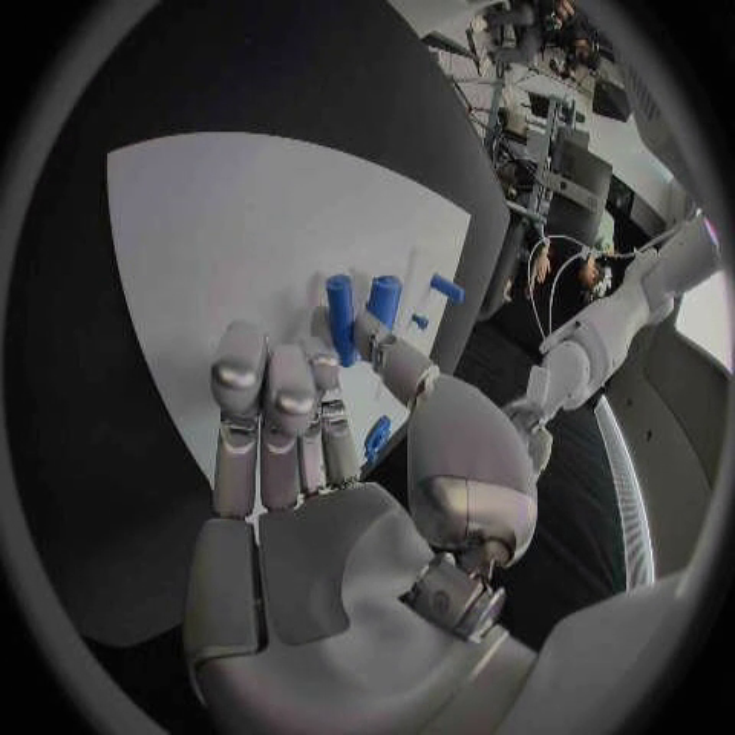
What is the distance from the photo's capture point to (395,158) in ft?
0.43

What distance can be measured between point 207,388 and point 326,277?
0.324 ft

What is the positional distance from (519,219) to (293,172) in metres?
1.65

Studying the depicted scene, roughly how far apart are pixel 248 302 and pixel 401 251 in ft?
0.46

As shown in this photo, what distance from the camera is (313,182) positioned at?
0.10 meters

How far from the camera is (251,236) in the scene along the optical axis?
0.09 metres

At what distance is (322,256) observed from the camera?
0.13 m

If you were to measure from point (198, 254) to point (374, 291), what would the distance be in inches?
4.50

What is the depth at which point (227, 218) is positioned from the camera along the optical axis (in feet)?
0.25

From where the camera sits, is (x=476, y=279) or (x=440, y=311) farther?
(x=476, y=279)

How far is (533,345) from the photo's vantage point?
246.7cm

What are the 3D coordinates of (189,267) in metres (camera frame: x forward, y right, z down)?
(0.073, -0.082, -0.038)

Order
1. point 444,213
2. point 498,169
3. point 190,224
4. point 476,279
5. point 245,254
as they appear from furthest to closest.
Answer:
point 498,169 → point 476,279 → point 444,213 → point 245,254 → point 190,224

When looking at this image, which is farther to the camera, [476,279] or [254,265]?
[476,279]

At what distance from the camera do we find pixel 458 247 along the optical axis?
0.915ft

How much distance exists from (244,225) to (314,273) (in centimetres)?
5.3

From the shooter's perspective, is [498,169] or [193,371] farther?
[498,169]

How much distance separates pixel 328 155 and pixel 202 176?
7.0cm

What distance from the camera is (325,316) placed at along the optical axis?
15.2cm

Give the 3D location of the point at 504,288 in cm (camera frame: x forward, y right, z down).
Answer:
(128.9, 107.0, -46.7)

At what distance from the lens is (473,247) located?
34.1 centimetres

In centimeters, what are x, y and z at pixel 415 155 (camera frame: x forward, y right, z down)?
(14.3, 4.8, -15.0)

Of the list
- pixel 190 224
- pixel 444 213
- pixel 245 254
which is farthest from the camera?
pixel 444 213
